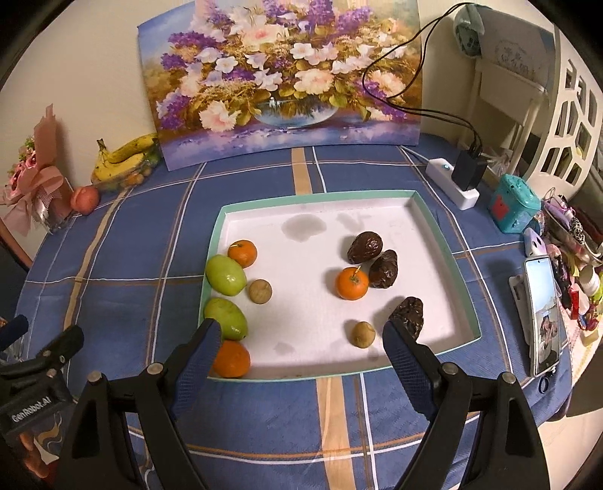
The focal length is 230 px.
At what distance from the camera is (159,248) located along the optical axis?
12.27 inches

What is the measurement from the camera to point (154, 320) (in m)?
0.245

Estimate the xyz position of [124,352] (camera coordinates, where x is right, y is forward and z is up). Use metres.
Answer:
(-0.229, 0.218, -0.122)

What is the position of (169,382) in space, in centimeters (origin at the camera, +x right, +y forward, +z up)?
(-4.5, 6.2, -4.3)

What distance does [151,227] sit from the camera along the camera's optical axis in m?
0.340

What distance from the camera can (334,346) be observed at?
22.0cm

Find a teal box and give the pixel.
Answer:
[513, 204]

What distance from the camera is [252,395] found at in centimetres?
19.6

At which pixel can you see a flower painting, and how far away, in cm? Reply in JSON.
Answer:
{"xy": [286, 75], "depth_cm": 33.9}

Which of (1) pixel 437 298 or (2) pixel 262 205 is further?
(2) pixel 262 205

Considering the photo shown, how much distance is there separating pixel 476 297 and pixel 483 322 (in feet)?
0.117

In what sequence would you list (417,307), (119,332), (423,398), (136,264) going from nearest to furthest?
(423,398) → (417,307) → (119,332) → (136,264)

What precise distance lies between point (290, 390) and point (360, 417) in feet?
0.240

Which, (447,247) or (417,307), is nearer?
(417,307)

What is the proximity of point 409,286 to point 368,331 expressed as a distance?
0.284 ft

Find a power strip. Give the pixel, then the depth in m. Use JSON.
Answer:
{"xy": [449, 181], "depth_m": 0.331}

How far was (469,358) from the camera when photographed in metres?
0.192

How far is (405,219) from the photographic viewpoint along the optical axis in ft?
1.018

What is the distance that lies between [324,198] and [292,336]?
0.190 metres

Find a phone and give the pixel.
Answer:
(543,313)

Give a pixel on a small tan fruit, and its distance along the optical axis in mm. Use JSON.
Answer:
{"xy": [260, 291], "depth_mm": 238}

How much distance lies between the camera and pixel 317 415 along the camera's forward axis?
0.181 m
